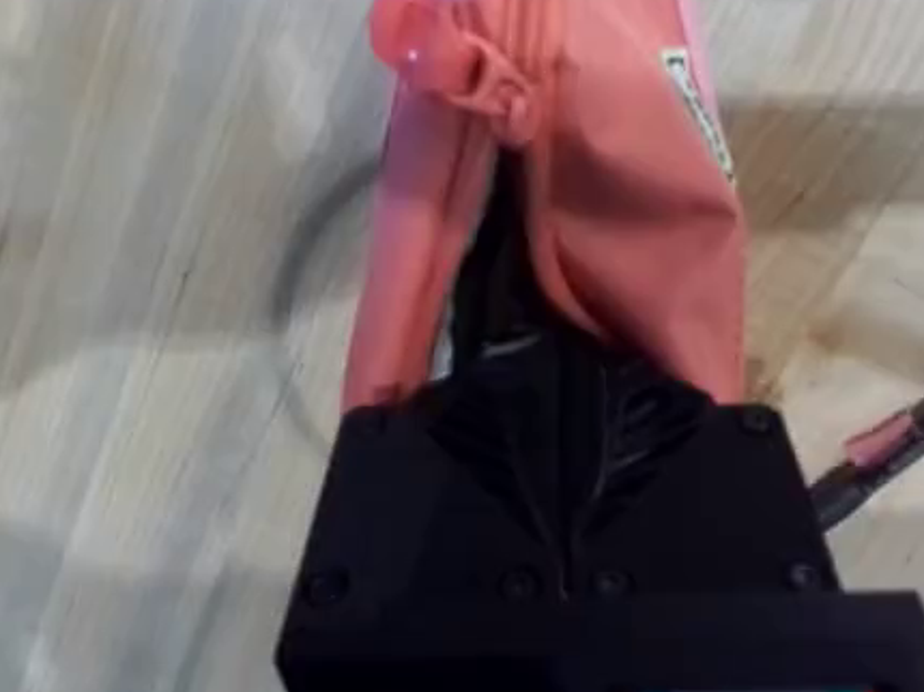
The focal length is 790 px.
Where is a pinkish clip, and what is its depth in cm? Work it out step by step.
Pixel: (417, 33)
Opposite edges: (394, 66), (450, 10)
Span in the image = sqrt((450 - 394)^2 + (66 - 10)^2) = 79 px
Actual span ≈ 1.7 cm
Distance from the camera = focal length * actual span / span in the image = 790 * 1.7 / 79 = 17.0 cm
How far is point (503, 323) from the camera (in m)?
0.178
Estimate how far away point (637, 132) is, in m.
0.180
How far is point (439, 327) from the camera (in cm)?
17.9
